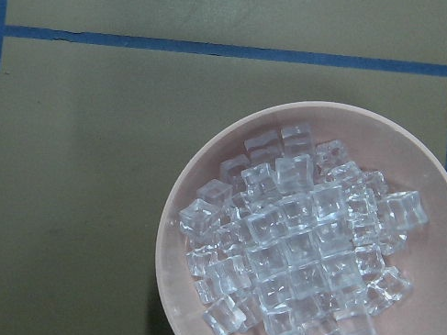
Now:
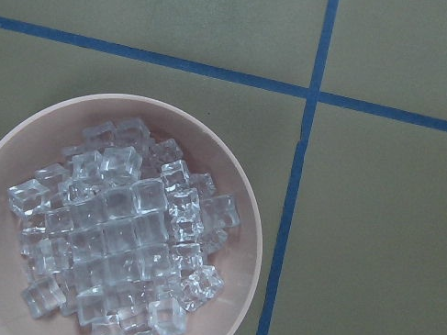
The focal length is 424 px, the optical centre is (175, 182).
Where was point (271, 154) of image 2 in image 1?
[423, 141]
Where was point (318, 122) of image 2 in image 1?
out of view
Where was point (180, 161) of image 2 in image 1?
[351, 163]
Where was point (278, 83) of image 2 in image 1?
[422, 64]
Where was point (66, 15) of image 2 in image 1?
[192, 24]
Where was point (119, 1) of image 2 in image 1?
[244, 2]
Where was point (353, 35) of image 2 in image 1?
out of view
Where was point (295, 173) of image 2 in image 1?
out of view
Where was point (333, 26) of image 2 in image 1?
out of view
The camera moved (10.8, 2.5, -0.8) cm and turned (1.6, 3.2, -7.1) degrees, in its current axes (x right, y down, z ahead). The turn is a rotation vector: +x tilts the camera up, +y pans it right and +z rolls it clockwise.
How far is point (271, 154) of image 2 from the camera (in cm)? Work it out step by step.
Same point in image 1: (423, 141)
Lens distortion: small
With the camera's turn undone = (423, 141) rotated by (-1.6, -3.2, 7.1) degrees = (394, 182)
Disparity in x = 394 - 271 = 123 px
Pixels from centre = 394 - 175 = 219 px
Depth = (focal length * move right - pixels from centre * move ahead) / disparity = (424 * 10.8 - 219 * (-0.8)) / 123 = (4579.2 - (-175.2)) / 123 = 4754.4 / 123 = 38.7 cm
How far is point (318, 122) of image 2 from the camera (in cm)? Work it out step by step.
Same point in image 1: out of view, so can't triangulate
Estimated depth ≈ 38.8 cm
